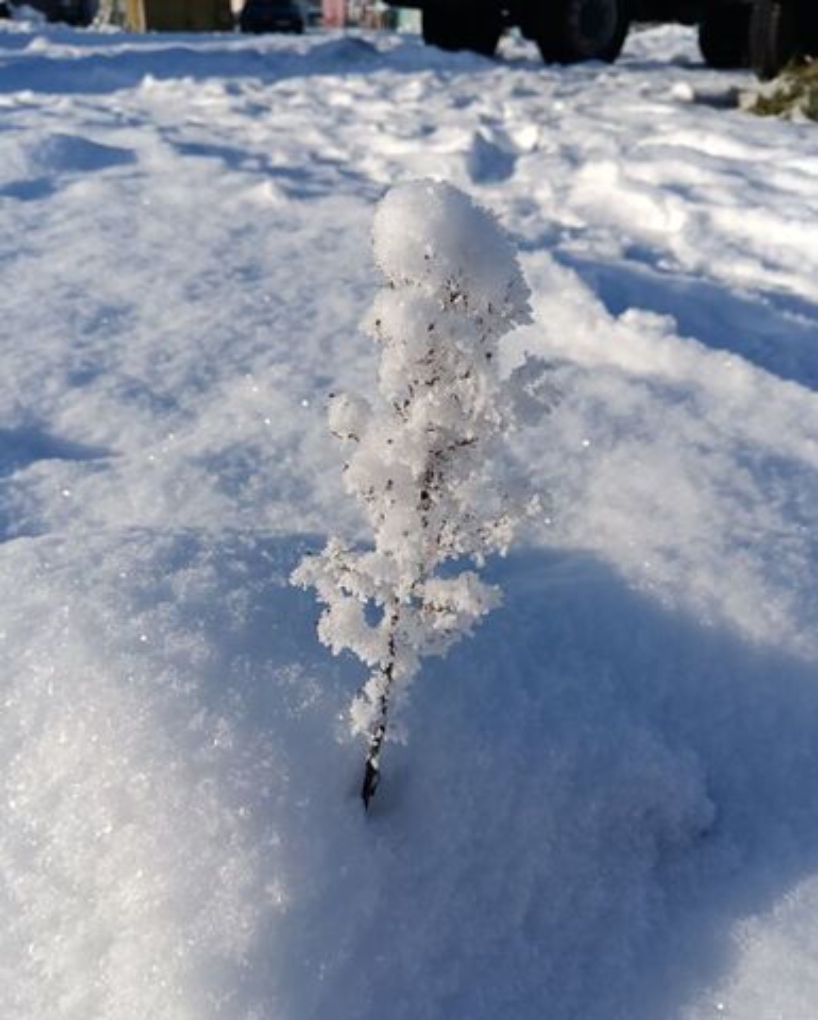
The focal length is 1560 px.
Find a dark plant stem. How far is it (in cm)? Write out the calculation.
Pixel: (381, 721)
Edges: (366, 810), (396, 608)
Apparent size = sqrt((396 - 366)^2 + (810 - 608)^2) = 204 px
Real size: about 6.5 cm
Depth = focal length * real size / apparent size = 1560 * 6.5 / 204 = 49.7 cm
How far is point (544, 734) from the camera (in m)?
0.52
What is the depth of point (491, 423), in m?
0.45
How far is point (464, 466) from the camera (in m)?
0.46
